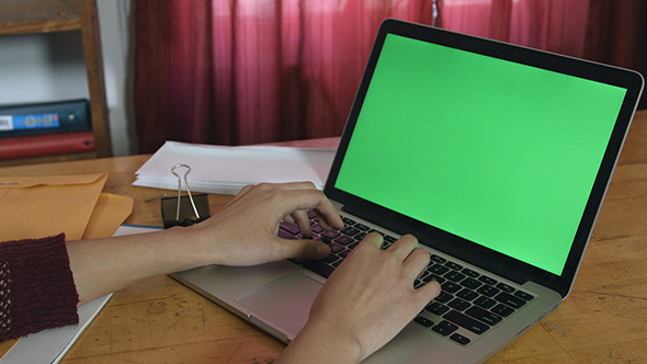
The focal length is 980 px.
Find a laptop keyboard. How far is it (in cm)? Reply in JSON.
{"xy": [456, 282], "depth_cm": 93.6}
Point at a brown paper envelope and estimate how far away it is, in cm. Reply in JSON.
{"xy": [108, 215], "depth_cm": 110.1}
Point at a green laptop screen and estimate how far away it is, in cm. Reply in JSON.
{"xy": [481, 148], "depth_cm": 98.6}
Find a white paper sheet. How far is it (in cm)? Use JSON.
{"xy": [234, 166], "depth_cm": 123.3}
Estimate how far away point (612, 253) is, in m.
1.023
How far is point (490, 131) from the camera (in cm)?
98.2
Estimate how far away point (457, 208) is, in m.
0.992
